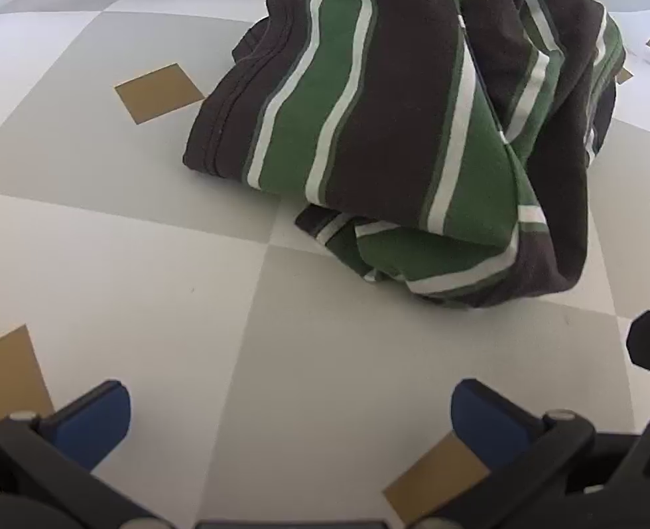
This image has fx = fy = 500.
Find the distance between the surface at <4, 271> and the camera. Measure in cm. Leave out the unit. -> 18.2
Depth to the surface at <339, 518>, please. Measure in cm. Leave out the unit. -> 14.8
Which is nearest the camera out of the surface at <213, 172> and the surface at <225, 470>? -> surface at <225, 470>
